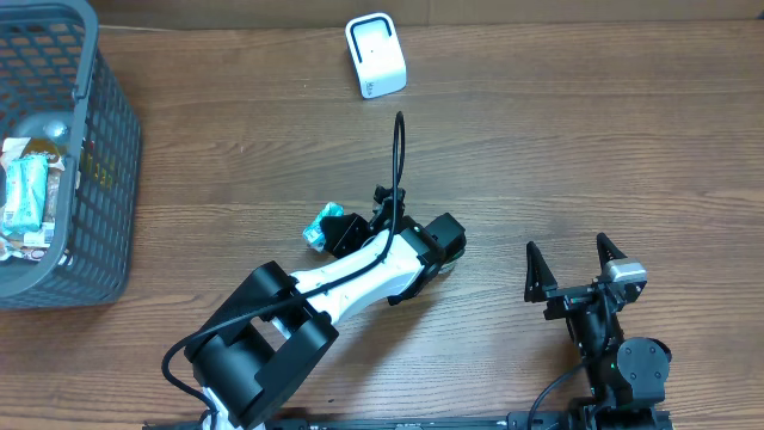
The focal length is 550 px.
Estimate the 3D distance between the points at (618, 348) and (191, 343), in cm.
44.3
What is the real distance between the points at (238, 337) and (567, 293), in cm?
41.1
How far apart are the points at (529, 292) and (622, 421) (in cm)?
18.5
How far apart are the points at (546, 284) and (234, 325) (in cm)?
39.7
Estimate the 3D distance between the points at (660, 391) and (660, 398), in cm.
0.7
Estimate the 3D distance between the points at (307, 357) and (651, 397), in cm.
37.6
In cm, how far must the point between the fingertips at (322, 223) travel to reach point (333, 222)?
3.1
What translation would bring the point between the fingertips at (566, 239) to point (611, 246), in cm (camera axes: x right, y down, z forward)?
5.5, 0.9, -1.8
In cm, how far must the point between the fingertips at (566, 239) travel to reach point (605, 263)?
6.5
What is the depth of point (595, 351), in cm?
67.8
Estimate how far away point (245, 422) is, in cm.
46.0
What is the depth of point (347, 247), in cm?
75.8
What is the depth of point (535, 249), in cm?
72.7
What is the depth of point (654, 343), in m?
0.60
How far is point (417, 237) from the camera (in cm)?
63.2
